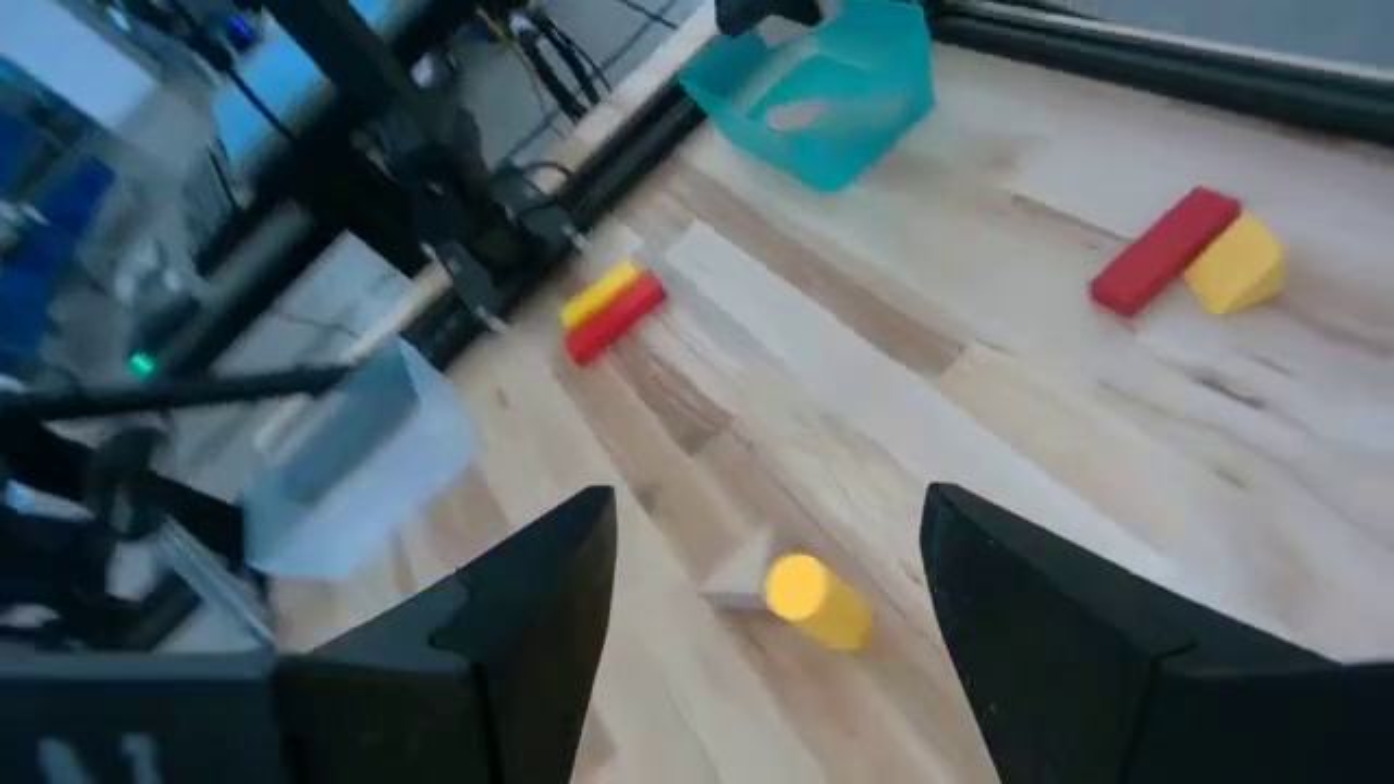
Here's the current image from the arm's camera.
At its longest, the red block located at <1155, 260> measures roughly 80 mm.
